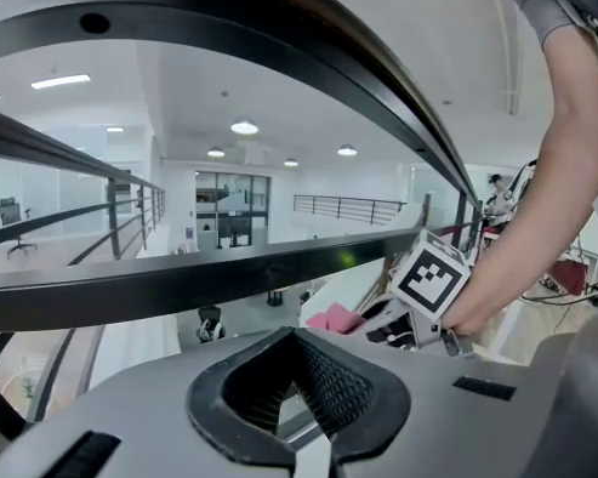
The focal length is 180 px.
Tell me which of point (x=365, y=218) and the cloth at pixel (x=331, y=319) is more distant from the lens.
point (x=365, y=218)
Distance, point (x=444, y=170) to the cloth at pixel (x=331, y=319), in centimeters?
48cm
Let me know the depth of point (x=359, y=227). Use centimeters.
665cm
